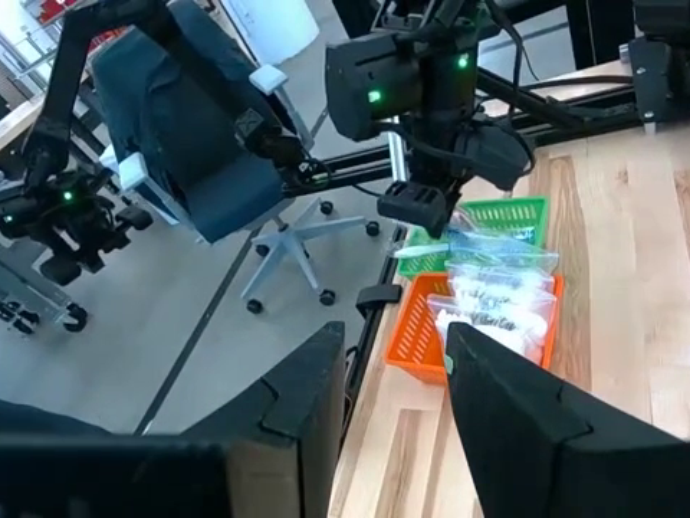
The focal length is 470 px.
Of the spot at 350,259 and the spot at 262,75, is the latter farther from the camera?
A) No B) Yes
A)

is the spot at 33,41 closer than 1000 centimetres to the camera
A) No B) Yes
B)

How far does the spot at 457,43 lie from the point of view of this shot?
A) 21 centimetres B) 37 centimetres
B)

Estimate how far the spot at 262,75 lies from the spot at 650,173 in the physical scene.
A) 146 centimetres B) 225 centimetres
A)

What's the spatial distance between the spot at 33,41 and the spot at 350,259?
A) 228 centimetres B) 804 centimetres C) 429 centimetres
C)

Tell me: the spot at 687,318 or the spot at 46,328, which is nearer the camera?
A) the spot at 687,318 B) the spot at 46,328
A)

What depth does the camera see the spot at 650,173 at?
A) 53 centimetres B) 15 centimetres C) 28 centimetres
A)

